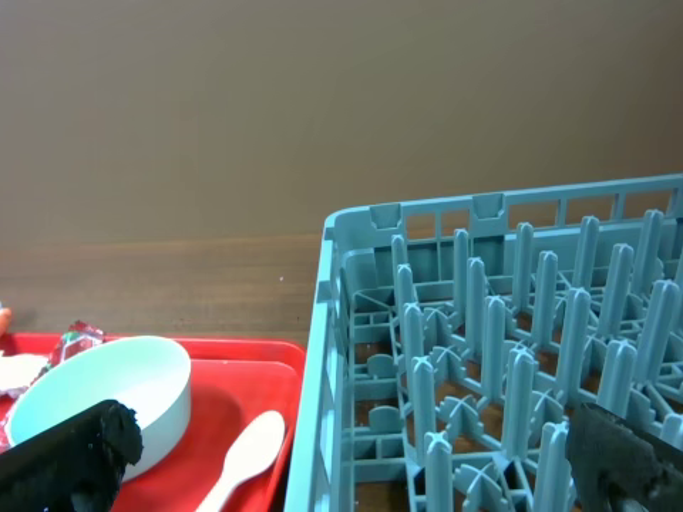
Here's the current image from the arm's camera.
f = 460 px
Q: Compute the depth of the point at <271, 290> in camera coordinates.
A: Approximately 520mm.
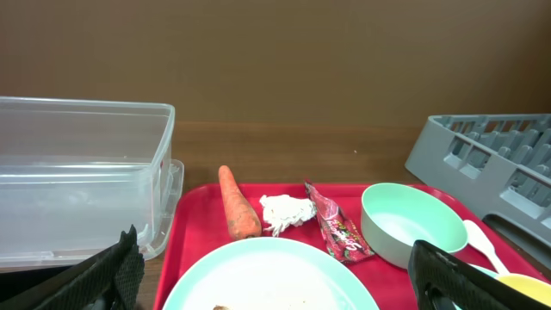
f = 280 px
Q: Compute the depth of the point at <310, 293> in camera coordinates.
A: Approximately 269mm.
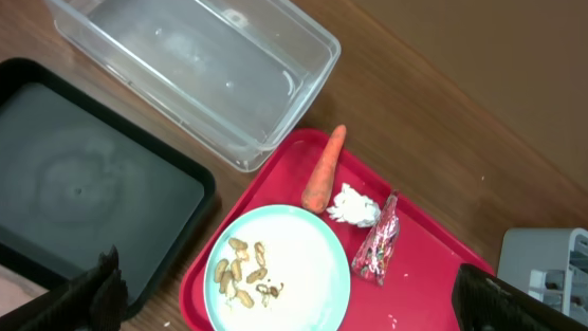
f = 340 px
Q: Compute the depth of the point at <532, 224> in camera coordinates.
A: Approximately 609mm.
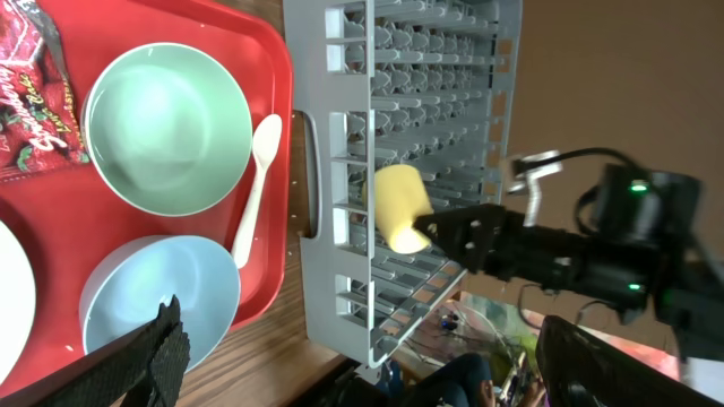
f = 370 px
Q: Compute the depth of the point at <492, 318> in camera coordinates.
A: Approximately 2418mm.
